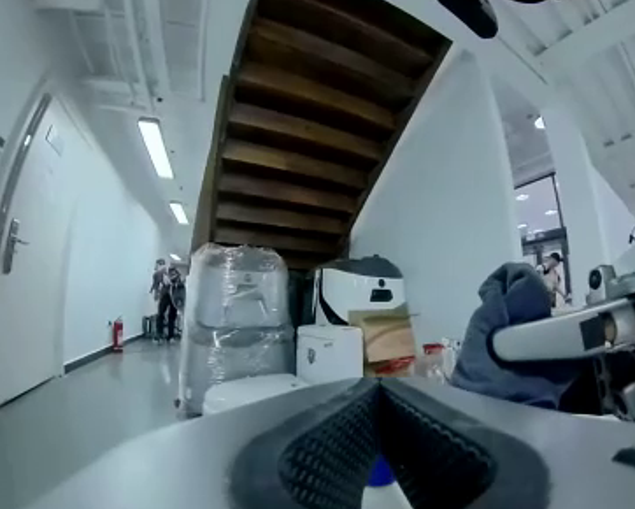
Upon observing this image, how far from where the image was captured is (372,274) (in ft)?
4.993

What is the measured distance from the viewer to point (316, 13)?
1.188 meters

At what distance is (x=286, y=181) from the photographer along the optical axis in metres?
2.108

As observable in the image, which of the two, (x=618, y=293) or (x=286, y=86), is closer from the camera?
(x=618, y=293)

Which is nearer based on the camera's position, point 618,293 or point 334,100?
point 618,293

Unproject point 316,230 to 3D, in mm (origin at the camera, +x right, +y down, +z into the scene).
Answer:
(-11, -214, 2393)

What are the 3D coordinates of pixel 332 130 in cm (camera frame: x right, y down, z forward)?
(8.5, -89.2, 179.3)

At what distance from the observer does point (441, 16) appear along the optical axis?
1.019 metres

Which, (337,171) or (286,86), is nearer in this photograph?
(286,86)

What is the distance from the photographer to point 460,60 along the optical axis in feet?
4.437

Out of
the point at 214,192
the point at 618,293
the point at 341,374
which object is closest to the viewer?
the point at 618,293

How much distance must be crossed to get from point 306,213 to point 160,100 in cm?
171.9

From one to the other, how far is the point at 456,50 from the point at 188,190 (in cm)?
402.4

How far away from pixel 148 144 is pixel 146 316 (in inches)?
120.59

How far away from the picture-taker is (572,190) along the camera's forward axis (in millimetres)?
1236

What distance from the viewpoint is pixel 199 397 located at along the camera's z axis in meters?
1.181

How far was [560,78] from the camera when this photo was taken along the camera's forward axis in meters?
1.159

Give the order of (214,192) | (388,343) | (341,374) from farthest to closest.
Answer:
(214,192)
(388,343)
(341,374)

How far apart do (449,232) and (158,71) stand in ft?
7.595

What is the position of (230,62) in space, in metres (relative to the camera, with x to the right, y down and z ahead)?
(-0.654, -1.305, 1.583)

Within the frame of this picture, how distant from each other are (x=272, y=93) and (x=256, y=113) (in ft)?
0.549

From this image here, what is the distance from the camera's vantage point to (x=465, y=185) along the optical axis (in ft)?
4.267

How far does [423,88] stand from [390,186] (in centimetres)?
80.9
